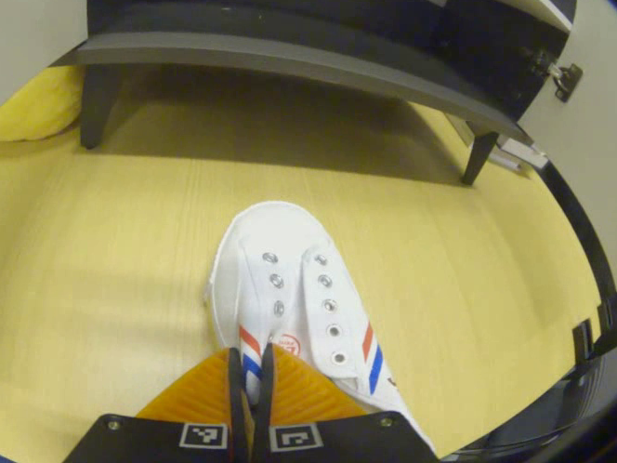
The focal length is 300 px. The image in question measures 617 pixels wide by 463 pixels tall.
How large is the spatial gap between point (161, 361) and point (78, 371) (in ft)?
0.194

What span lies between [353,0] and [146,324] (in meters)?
0.519

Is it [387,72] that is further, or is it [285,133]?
[285,133]

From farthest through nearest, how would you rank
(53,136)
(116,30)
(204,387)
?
1. (53,136)
2. (116,30)
3. (204,387)

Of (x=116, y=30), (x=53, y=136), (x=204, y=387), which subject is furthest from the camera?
(x=53, y=136)

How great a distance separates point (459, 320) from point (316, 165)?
22.0 centimetres

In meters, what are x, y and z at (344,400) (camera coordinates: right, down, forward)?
(0.017, 0.072, 0.095)

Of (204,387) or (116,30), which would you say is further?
(116,30)

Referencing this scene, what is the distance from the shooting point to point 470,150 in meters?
0.433

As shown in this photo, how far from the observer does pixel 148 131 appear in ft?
0.828

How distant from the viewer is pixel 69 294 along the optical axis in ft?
0.496

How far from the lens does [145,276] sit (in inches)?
7.09

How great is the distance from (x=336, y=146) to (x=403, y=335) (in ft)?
0.752

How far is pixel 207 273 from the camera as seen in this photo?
0.646ft

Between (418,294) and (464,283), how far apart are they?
6.4 cm

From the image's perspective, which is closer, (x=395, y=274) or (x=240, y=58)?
(x=240, y=58)

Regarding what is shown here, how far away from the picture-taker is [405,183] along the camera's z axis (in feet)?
1.039

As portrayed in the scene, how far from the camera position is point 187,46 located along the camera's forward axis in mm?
147

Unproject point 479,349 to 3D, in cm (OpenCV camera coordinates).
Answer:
(16.4, 12.5, 22.2)

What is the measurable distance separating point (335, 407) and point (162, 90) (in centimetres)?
39.1

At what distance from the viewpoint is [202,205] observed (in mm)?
225

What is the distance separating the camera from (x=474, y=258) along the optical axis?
0.284 meters

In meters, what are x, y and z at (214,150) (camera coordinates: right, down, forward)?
(-0.089, -0.088, 0.263)
